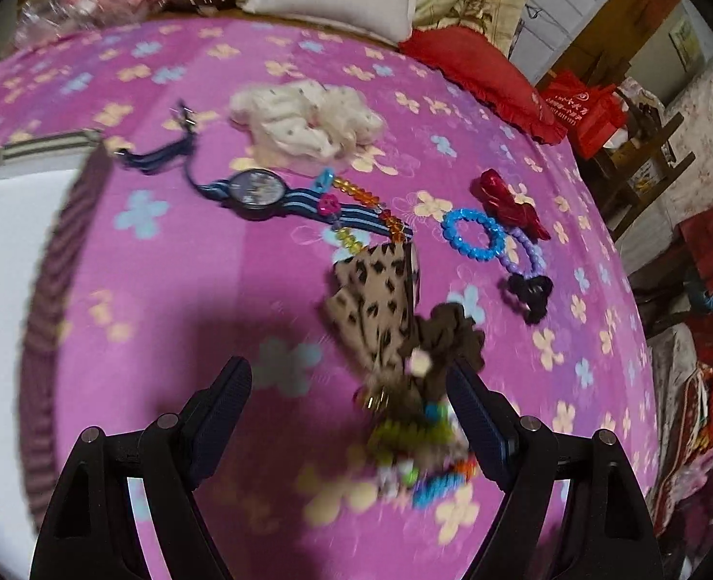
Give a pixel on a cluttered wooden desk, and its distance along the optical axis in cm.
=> I can't tell, because I don't see any cluttered wooden desk.
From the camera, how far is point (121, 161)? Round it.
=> 16 cm
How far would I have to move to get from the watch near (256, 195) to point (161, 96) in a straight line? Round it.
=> 18 cm
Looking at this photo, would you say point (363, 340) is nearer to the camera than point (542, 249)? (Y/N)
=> Y
